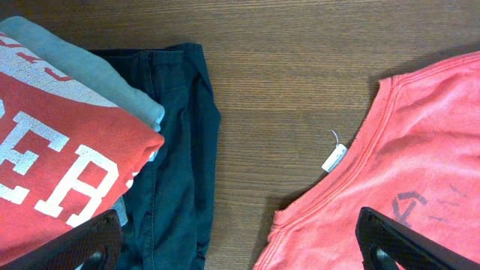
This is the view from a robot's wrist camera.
1. Suppose the red lettered shirt seen at (77, 145) and a cup placed at the exact middle of the image trade positions. Which way does the red lettered shirt seen at (77, 145) travel, left or right?
Right.
2. If someone blew on the white tag seen at (337, 154) from the side facing away from the middle of the photo, which way would it drift in the image, left or right?
Left.
3. Is it false that the white tag seen at (337, 154) sits left of the photo's centre?
Yes.
